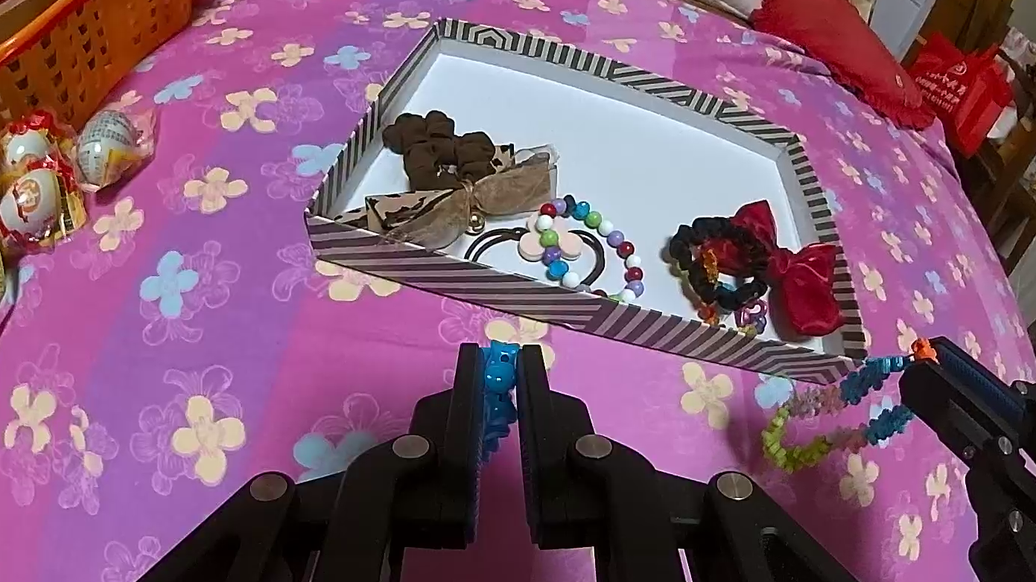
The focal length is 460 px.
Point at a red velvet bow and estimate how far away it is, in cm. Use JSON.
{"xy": [801, 276], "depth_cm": 25.1}
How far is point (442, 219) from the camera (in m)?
0.226
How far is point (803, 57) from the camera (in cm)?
53.4
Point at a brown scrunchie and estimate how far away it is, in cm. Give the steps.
Pixel: (437, 158)
Edges: (398, 154), (493, 144)
Size in pixels = sqrt((493 - 398)^2 + (154 - 144)^2) = 96 px
Real size: about 5.6 cm
Distance from the camera = focal length * real size / size in pixels = 460 * 5.6 / 96 = 26.8 cm
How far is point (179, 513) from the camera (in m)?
0.140
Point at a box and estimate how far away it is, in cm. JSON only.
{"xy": [620, 125], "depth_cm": 34.2}
